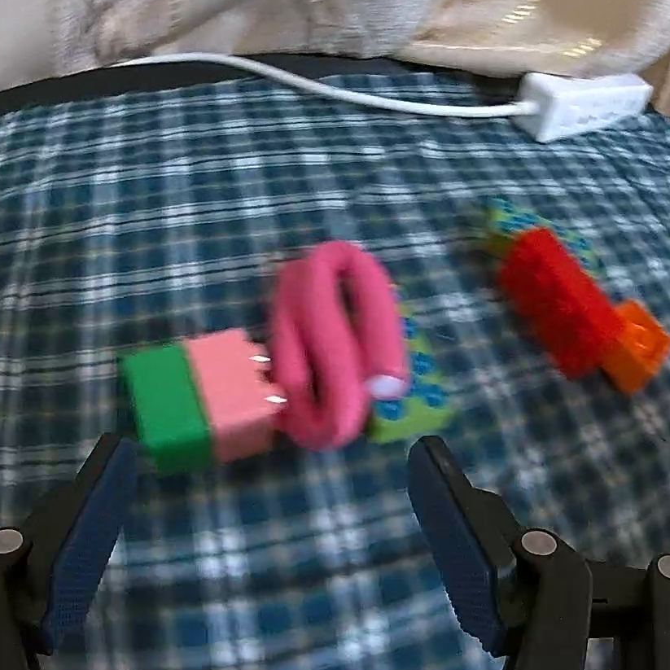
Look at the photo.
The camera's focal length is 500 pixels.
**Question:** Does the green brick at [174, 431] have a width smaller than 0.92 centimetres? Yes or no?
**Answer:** No

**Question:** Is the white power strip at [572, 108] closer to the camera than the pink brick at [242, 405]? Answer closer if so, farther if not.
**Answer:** farther

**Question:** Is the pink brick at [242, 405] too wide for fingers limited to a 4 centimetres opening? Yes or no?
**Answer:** No

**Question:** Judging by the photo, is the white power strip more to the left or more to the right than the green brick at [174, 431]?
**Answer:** right

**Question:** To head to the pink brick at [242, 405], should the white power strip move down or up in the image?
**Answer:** down

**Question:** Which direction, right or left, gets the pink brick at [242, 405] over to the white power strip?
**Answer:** right

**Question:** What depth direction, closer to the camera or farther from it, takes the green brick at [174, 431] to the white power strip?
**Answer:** farther

